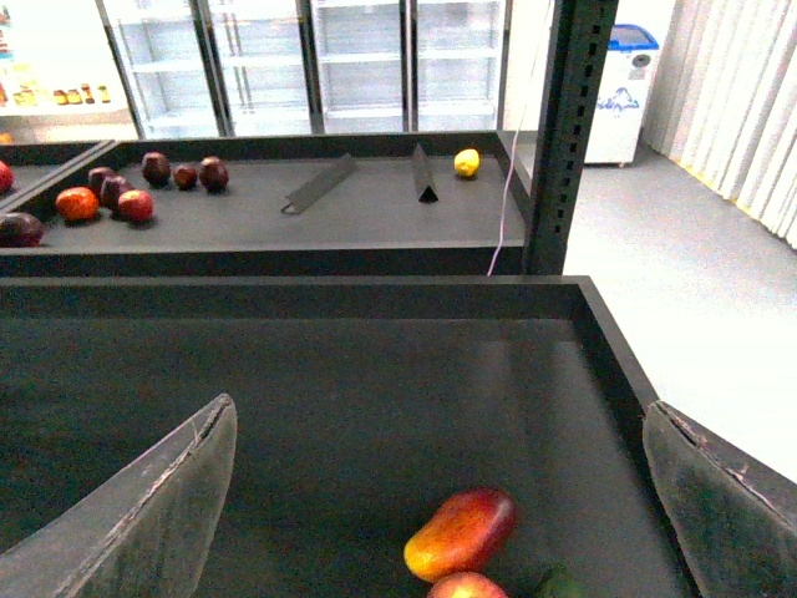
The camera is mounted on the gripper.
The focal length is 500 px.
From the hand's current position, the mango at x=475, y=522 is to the right.
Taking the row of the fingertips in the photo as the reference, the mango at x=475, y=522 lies below it.
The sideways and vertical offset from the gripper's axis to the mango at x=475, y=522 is 6.3 centimetres to the right and 33.9 centimetres down.
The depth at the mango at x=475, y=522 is 46.3 centimetres.
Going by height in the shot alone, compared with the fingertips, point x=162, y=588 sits lower.
